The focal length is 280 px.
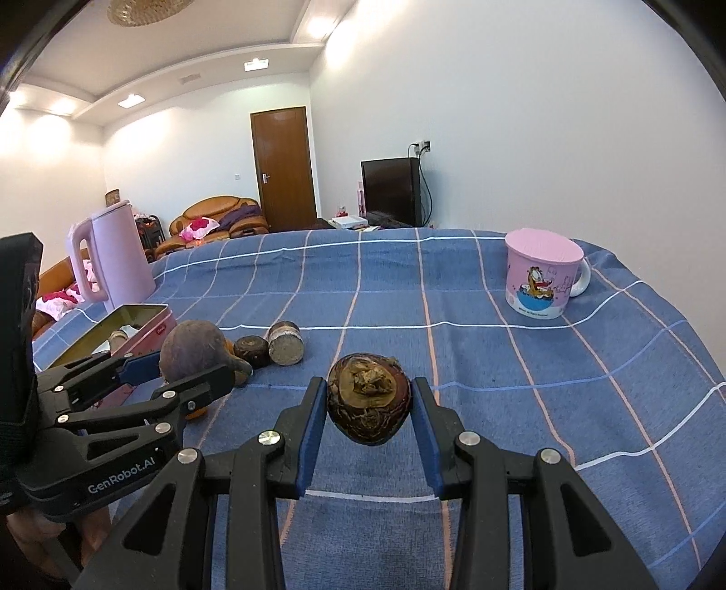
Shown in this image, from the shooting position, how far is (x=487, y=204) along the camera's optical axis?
1183 mm

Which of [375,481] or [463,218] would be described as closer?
[375,481]

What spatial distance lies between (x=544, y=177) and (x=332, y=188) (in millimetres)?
3019

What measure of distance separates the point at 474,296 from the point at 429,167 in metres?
1.461

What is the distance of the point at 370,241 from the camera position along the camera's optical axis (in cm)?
41.3

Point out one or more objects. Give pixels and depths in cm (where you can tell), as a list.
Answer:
- lidded pink cartoon mug [542,276]: 25.9 cm
- small dark brown fruit [369,409]: 10.4 cm
- pink kettle [114,267]

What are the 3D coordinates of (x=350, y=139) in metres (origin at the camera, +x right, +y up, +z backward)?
(-0.150, 1.771, -2.455)

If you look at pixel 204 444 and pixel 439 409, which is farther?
pixel 204 444

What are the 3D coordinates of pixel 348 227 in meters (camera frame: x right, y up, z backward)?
(-0.137, 0.672, -2.129)

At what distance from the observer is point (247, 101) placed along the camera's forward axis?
3059mm

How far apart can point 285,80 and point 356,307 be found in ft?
15.515

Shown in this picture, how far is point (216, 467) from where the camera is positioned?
64 millimetres

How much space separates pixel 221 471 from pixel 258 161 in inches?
177.48

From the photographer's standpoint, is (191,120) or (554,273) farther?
(191,120)

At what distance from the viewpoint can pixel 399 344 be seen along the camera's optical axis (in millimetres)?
268

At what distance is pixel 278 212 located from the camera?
4.052m

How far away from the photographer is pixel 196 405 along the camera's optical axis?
0.388 feet

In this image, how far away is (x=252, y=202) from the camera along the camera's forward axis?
349.9cm
